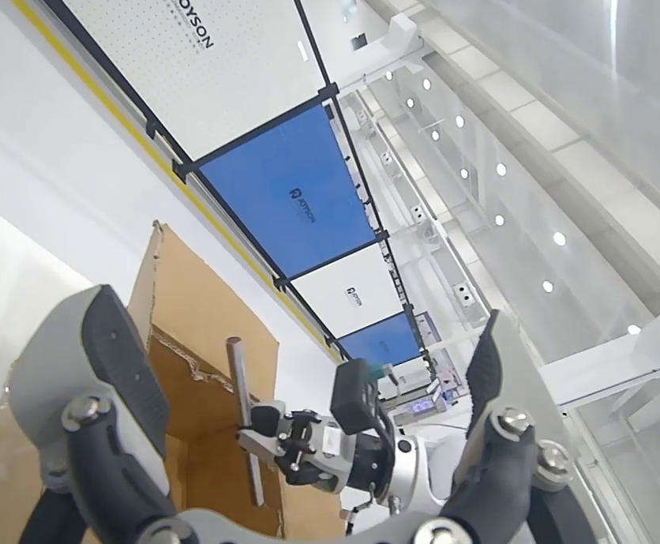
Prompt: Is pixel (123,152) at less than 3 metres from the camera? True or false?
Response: true

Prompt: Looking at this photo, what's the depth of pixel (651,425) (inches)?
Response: approx. 277.1 inches

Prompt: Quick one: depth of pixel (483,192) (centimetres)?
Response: approx. 861.8 centimetres

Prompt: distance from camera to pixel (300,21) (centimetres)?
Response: approx. 205.4 centimetres

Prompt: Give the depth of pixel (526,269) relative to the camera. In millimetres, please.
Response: approx. 8038 millimetres

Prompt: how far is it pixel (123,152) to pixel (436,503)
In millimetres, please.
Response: approx. 2109 millimetres

